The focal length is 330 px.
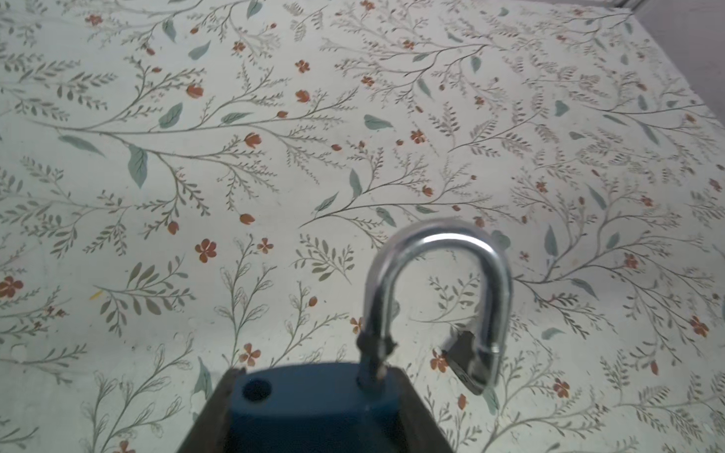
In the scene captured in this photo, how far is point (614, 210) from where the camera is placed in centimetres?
40.8

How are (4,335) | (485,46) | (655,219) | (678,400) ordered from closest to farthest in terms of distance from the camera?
(4,335), (678,400), (655,219), (485,46)

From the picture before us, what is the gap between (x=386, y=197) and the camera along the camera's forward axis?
1.043 feet

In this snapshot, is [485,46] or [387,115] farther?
[485,46]

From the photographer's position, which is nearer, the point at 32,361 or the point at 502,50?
the point at 32,361

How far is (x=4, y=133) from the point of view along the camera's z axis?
221 mm

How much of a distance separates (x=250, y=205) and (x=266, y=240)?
0.104ft

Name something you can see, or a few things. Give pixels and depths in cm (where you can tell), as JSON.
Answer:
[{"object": "blue padlock", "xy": [313, 416], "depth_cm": 7.5}, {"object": "silver shackle", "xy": [436, 237]}, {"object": "counter", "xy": [124, 56], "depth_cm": 27.9}]

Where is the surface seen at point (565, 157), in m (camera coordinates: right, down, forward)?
(0.231, -0.078, 0.419)

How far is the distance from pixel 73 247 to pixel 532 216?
1.338 ft

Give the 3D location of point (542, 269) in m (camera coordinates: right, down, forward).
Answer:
(0.166, 0.036, 0.346)

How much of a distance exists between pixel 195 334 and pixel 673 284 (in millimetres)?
458

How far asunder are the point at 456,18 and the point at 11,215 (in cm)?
53.3

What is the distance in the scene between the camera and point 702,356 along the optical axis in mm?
366

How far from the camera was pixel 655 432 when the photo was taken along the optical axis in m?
0.319

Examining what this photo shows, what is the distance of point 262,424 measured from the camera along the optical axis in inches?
2.87

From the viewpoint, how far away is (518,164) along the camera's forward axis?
1.276 feet

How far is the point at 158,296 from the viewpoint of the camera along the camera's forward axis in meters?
0.224
